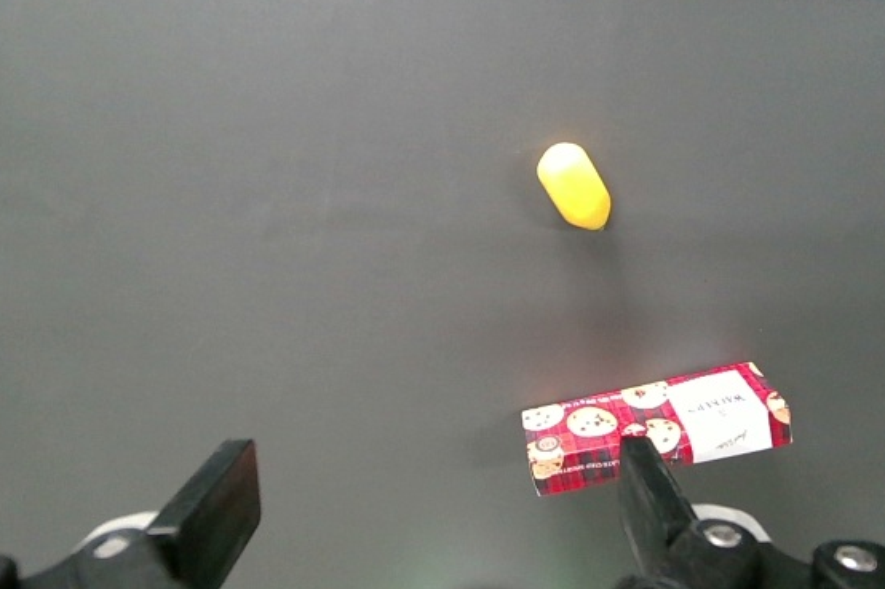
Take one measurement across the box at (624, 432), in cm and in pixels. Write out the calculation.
Actual span: about 25.2 cm
Edges: (527, 453), (784, 399)
Apparent span = sqrt((784 - 527)^2 + (453 - 399)^2) = 263 px
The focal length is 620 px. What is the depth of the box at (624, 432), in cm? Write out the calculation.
Depth = focal length * actual span / apparent span = 620 * 25.2 / 263 = 59.4 cm
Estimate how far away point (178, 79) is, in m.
0.562
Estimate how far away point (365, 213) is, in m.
0.589
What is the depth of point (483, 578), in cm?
68.2
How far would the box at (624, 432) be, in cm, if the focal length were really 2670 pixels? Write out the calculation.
Depth = focal length * actual span / apparent span = 2670 * 25.2 / 263 = 255.8 cm
